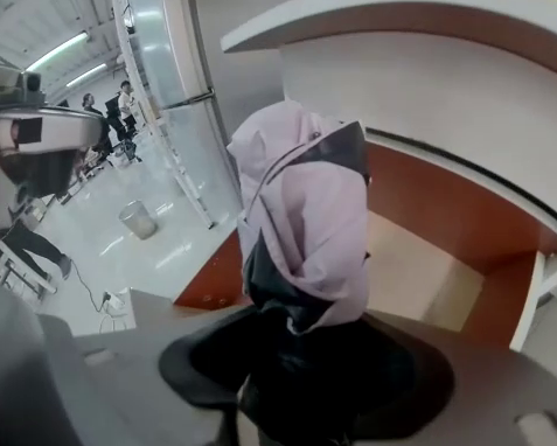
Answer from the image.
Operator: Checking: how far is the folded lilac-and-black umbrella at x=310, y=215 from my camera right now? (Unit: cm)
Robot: It's about 7.6 cm away.
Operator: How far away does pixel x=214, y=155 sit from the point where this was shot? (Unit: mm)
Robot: That's 354 mm.
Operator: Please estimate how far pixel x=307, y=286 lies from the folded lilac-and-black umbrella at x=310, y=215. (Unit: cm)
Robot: The distance is about 3.0 cm.
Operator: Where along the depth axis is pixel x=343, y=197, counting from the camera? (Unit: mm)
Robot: Its depth is about 78 mm.
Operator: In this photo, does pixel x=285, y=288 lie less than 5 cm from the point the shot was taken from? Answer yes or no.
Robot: no
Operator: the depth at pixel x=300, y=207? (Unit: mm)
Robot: Roughly 77 mm.
